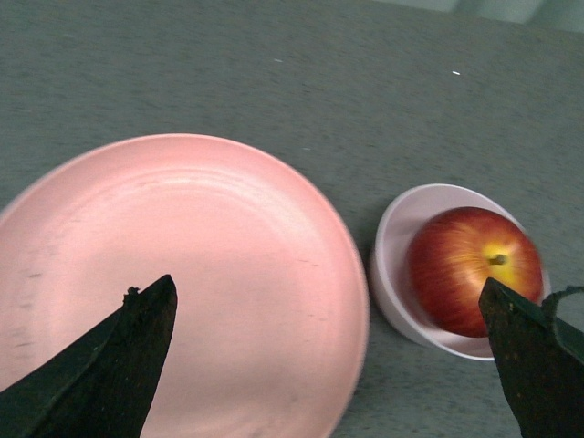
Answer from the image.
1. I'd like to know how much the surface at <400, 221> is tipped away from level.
47°
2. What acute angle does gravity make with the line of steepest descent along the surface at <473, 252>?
75°
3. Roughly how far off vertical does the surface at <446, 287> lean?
29°
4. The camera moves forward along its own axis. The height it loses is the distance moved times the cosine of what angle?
30°
